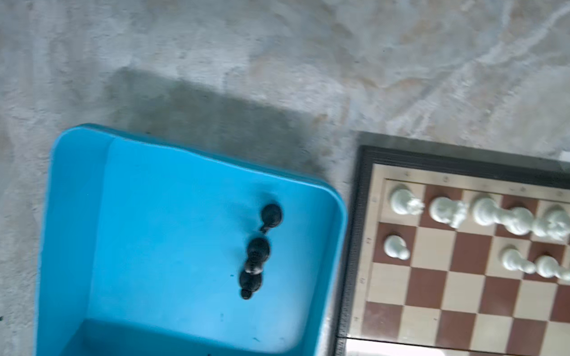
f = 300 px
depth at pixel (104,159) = 24.4 centimetres
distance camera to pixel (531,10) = 23.4 centimetres
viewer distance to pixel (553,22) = 23.4 centimetres
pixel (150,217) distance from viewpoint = 24.8 centimetres
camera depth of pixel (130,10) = 24.2 centimetres
